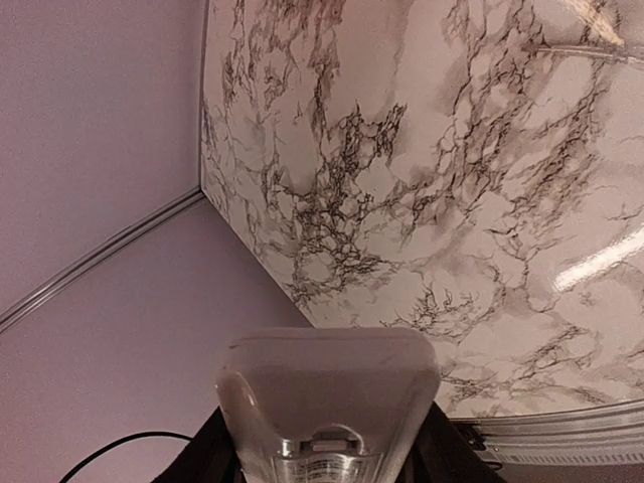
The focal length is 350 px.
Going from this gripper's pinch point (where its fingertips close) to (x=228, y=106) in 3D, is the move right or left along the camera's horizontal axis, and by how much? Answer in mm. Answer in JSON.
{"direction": "left", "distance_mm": 135}

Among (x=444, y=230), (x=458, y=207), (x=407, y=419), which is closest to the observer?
(x=407, y=419)

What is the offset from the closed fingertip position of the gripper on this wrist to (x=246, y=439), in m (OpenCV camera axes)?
(-0.018, -0.004, -0.023)

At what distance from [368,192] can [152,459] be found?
27.31 inches

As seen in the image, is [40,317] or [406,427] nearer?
[406,427]

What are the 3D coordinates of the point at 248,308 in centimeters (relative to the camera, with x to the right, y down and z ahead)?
(-15.4, 16.2, 79.1)

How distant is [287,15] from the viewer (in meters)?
0.315

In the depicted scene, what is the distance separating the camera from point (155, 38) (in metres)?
0.418

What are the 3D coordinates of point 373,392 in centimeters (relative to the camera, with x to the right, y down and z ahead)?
(1.2, 3.1, 6.5)

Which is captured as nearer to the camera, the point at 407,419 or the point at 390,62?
the point at 407,419

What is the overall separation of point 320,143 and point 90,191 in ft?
1.563

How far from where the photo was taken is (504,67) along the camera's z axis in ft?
0.652

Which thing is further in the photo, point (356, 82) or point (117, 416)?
point (117, 416)

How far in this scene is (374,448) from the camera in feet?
0.227

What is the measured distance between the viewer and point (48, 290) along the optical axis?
0.662 meters

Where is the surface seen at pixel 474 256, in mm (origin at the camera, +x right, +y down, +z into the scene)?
(157, 17, 315)

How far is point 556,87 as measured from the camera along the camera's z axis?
177 millimetres

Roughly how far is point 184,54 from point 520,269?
55.4 centimetres

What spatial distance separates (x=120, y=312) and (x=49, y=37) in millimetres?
606

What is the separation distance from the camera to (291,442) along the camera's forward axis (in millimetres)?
68

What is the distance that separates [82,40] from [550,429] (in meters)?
0.801

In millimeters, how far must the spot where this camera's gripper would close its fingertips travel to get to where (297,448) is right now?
26

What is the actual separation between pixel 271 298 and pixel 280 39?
23.54 inches

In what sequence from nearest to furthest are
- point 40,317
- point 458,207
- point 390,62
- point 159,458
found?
1. point 390,62
2. point 458,207
3. point 159,458
4. point 40,317

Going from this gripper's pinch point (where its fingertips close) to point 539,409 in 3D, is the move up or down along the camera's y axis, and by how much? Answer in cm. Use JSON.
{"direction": "down", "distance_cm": 16.4}

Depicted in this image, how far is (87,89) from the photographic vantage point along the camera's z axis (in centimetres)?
39.9

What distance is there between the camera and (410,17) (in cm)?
22.8
